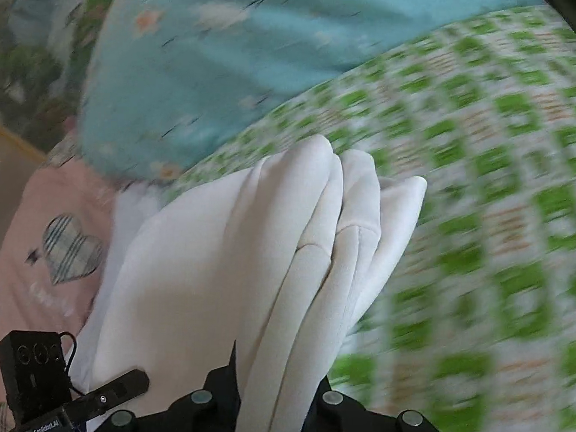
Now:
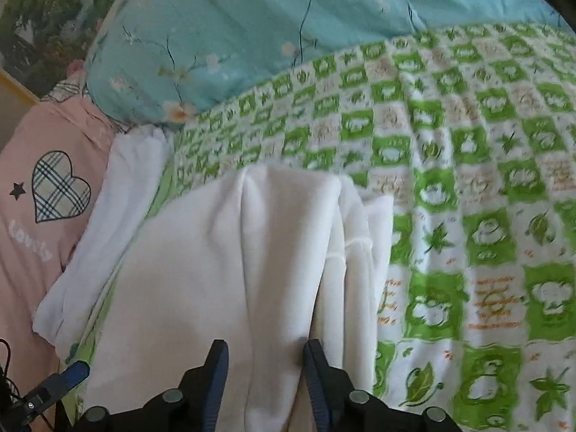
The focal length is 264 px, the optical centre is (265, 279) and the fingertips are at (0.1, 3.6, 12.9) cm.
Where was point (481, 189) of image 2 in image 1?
[416, 258]
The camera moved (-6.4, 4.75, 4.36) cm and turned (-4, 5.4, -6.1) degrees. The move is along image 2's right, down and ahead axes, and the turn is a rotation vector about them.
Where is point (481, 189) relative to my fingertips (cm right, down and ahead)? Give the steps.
Match in image 1: (416, 258)
Lens distortion: too large to triangulate
Depth by eye ≈ 13.9 cm
Right of the camera ≈ 16.3 cm
Down from the camera ≈ -6.8 cm
From the fingertips = (right, down, depth) − fingertips = (16.3, -6.8, 13.9) − (0.1, 3.6, 12.9) = (16.2, -10.4, 1.0) cm
Would closing now pinch that exact spot? no
